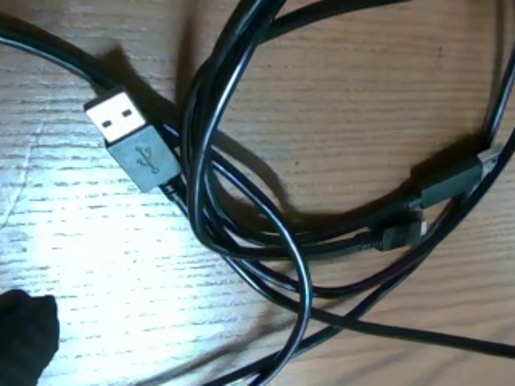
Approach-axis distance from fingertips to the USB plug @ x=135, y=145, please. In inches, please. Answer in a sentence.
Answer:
In the pointing direction, the distance still to close between the jaws and the USB plug @ x=135, y=145 is 2.4 in.
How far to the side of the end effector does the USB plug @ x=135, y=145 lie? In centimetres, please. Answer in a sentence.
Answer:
The lateral shift required before the jaws line up with the USB plug @ x=135, y=145 is 4.4 cm to the left.
